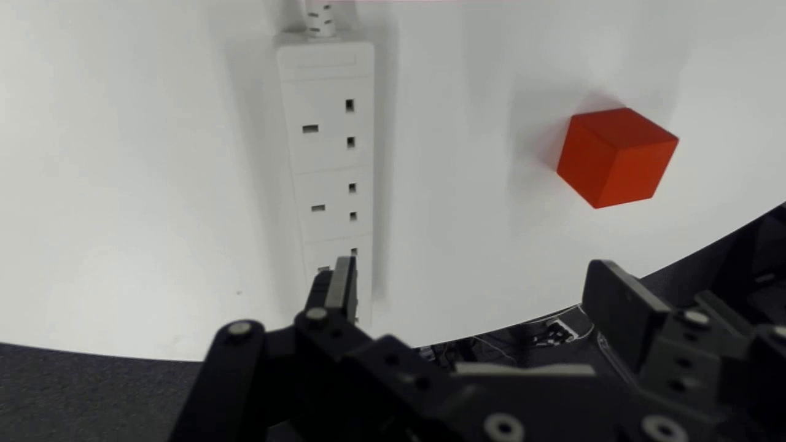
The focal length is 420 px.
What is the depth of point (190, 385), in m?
1.560
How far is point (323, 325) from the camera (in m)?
0.109
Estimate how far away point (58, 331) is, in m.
0.300
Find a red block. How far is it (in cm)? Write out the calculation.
Location: (614, 156)
Opposite edges: (562, 129), (658, 184)
Apparent span = sqrt((658 - 562)**2 + (184 - 129)**2) = 111 px
Physical span ~ 7.6 cm
Depth = focal length * physical span / apparent span = 420 * 7.6 / 111 = 28.8 cm
